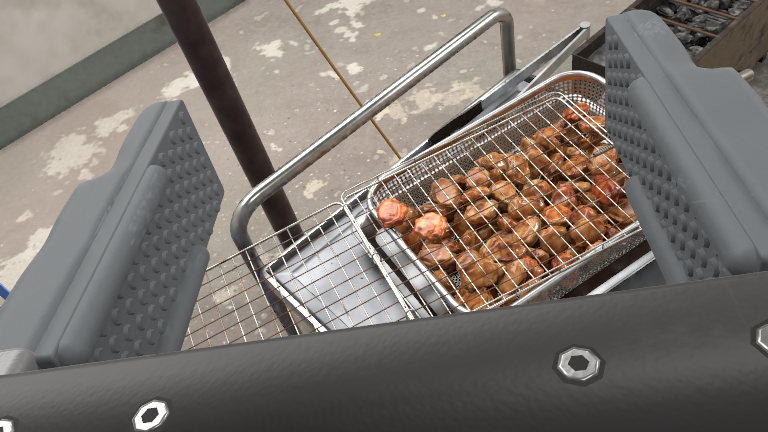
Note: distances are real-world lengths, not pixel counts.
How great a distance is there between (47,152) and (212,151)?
77.8 cm

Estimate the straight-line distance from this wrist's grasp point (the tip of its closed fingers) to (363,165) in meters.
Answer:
2.131

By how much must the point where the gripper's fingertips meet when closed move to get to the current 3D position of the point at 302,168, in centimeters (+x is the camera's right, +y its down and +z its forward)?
(-10.7, -3.7, 67.6)

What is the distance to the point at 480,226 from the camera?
32.88 inches

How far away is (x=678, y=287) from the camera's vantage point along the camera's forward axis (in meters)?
0.065

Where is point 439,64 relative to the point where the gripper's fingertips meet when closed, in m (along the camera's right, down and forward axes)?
(0.076, -0.190, 0.764)

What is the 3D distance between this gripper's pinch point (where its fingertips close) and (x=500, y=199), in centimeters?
69.2

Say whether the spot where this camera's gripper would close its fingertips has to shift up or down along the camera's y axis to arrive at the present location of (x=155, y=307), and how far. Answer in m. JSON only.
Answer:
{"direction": "down", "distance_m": 0.042}

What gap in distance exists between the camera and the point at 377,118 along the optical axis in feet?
7.966

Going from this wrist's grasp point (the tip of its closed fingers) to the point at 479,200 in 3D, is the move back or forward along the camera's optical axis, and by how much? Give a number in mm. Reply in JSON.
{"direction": "forward", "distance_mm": 679}

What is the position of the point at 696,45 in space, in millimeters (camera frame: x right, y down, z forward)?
(976, -533, 2017)

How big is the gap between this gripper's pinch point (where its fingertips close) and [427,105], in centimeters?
230.7

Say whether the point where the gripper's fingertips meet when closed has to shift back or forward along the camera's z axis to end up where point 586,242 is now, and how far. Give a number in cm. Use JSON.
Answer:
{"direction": "forward", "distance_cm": 62.2}

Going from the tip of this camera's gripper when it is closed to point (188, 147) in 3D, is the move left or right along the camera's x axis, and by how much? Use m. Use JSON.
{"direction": "left", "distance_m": 0.047}

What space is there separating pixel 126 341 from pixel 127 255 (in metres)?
0.015

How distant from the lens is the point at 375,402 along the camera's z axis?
62 millimetres

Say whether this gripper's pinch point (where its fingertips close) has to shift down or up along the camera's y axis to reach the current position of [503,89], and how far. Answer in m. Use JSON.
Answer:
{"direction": "up", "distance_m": 0.177}

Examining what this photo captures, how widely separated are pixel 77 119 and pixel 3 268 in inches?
31.76

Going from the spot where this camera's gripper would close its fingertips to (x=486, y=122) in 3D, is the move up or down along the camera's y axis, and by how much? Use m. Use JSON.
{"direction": "up", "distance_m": 0.105}

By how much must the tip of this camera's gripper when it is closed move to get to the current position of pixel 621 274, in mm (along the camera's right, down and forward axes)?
(274, 93, 602)
